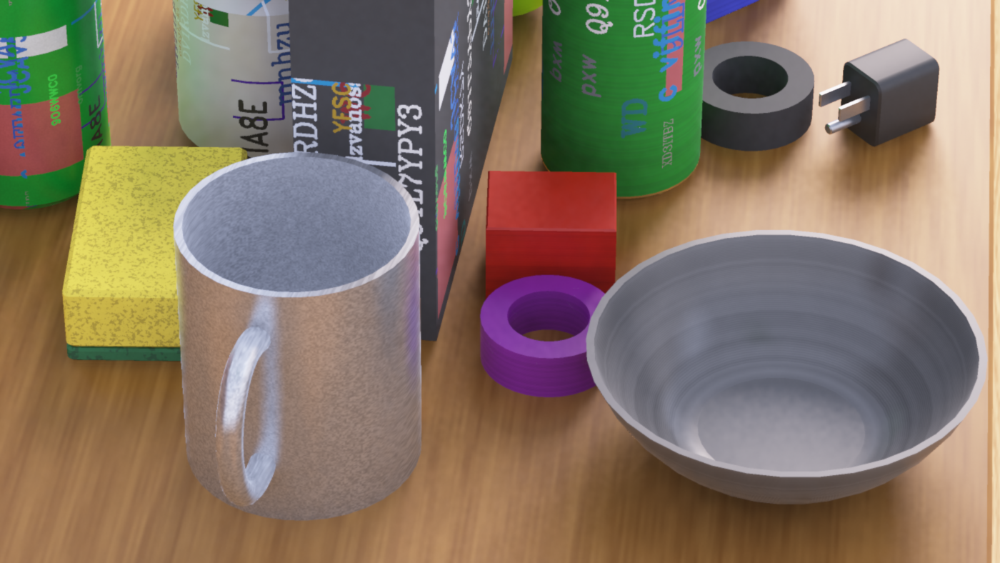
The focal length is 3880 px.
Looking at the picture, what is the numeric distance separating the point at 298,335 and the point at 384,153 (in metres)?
0.113

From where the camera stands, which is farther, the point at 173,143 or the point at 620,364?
the point at 173,143

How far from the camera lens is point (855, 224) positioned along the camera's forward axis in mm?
1576

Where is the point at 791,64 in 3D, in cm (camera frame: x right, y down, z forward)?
(12.3, -9.1, 163.5)

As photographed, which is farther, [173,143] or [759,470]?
[173,143]

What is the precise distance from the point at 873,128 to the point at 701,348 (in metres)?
0.169

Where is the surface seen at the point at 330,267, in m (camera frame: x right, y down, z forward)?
(-0.064, -0.005, 1.463)

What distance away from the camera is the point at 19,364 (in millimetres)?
1501

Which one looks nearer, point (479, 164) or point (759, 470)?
point (759, 470)

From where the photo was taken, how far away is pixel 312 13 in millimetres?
1429

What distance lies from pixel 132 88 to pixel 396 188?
267 mm

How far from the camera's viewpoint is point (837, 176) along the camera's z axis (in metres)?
1.603

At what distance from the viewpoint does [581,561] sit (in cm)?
141.0

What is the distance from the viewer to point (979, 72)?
166.4 cm

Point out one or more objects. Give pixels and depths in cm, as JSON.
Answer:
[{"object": "sponge", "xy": [131, 250], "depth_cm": 150.4}, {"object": "plug", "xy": [886, 93], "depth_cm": 160.2}]

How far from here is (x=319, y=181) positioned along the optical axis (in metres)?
1.440

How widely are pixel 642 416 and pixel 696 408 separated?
30mm

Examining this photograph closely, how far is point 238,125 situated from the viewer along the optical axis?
1588 mm
